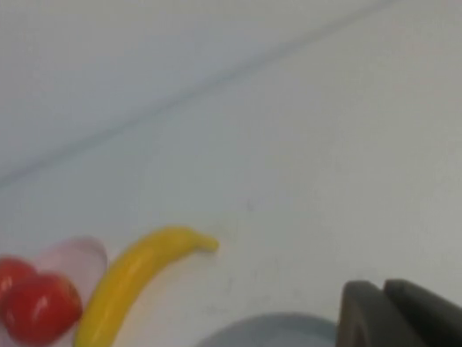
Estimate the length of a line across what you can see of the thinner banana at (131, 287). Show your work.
Actual span ~ 16.2 cm
Edges: (74, 343), (192, 229)
Span in the image = sqrt((192 - 74)**2 + (343 - 229)**2) = 164 px
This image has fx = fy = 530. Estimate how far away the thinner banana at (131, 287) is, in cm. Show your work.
Distance = focal length * actual span / span in the image = 530 * 16.2 / 164 = 52.4 cm
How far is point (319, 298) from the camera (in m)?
0.433
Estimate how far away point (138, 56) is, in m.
0.781
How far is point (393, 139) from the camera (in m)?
0.512
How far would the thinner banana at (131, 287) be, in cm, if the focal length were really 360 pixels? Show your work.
Distance = focal length * actual span / span in the image = 360 * 16.2 / 164 = 35.6 cm
